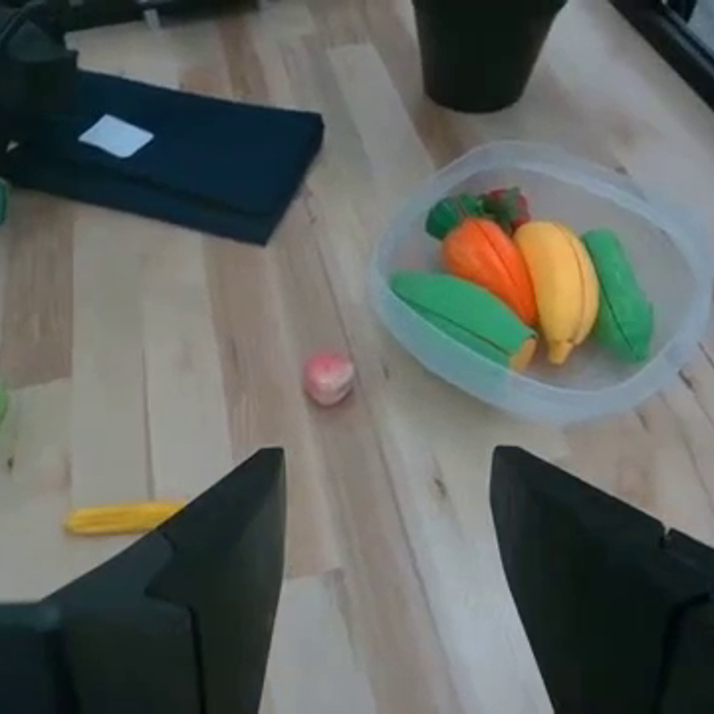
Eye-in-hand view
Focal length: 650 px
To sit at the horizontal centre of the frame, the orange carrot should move left.
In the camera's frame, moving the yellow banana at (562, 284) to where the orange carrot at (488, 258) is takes 38mm left, 16mm up and 11mm forward.
